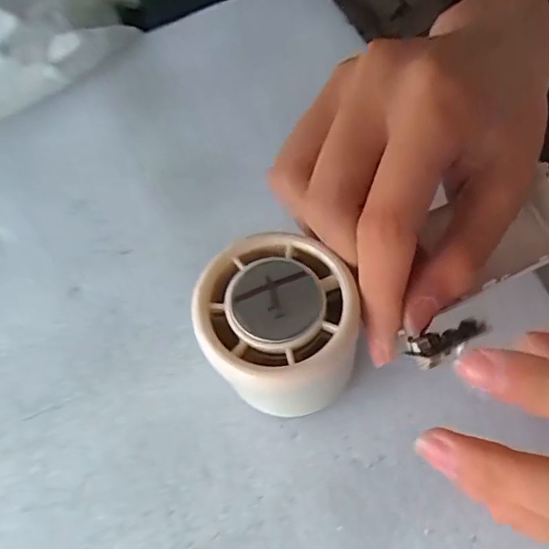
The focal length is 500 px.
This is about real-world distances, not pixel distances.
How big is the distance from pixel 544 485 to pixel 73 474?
0.18 meters

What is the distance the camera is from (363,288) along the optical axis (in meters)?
0.17

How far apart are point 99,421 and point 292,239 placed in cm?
11.4

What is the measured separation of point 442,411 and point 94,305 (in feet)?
0.53

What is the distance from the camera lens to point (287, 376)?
0.521ft

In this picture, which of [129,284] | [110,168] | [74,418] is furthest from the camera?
[110,168]

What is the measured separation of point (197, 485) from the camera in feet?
0.65

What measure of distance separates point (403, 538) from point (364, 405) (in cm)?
5.5

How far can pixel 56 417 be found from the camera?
0.22 m

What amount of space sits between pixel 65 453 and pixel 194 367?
6.1 centimetres

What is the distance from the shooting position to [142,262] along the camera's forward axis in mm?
253

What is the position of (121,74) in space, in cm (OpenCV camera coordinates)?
(-7.4, -9.9, 31.0)

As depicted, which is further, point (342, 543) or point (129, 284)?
point (129, 284)

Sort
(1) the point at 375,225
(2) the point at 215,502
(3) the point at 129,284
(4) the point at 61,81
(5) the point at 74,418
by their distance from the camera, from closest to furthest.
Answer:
(1) the point at 375,225 < (2) the point at 215,502 < (5) the point at 74,418 < (3) the point at 129,284 < (4) the point at 61,81

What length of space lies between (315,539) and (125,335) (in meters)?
0.12

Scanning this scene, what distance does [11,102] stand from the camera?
31.5 centimetres

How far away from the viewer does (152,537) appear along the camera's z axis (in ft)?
0.63

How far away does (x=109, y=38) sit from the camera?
1.038 ft

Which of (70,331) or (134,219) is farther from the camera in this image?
(134,219)

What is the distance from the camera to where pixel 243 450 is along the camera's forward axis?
0.20 metres

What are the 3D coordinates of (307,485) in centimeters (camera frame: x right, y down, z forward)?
(1.3, 8.4, 19.0)

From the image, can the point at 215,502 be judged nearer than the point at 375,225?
No

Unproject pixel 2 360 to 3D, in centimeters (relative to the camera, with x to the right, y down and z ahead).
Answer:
(-11.5, 4.1, 24.2)
